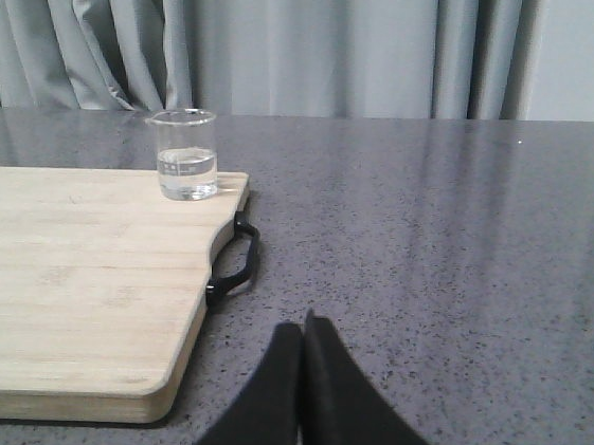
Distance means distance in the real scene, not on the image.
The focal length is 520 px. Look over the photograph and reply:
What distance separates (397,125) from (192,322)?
526 millimetres

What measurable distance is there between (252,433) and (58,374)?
171 millimetres

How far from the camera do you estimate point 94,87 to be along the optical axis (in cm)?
75.4

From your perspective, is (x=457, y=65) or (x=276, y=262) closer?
(x=276, y=262)

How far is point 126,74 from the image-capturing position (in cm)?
75.0

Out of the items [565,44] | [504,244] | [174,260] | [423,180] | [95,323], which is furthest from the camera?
[565,44]

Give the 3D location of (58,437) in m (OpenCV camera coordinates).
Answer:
(-0.094, 0.084, 0.209)

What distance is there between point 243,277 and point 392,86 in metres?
0.513

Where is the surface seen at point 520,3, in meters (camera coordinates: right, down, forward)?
(0.298, -0.292, 0.687)

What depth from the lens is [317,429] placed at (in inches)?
3.10

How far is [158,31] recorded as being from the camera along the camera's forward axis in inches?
28.64

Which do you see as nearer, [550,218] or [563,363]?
[563,363]

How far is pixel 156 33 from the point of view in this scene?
72.6 centimetres

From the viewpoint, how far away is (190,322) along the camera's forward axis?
248mm

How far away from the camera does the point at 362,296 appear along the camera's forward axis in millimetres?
305

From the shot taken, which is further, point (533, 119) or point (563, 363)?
point (533, 119)

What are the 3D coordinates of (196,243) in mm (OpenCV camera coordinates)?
(-63, 13, 326)

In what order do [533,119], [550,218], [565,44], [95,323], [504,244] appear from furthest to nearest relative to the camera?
[533,119]
[565,44]
[550,218]
[504,244]
[95,323]

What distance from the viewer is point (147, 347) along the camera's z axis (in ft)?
0.754

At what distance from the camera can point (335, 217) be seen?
0.413 meters

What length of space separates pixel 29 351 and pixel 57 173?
0.849 ft

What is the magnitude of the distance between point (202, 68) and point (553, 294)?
1.954ft

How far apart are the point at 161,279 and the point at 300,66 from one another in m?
0.513
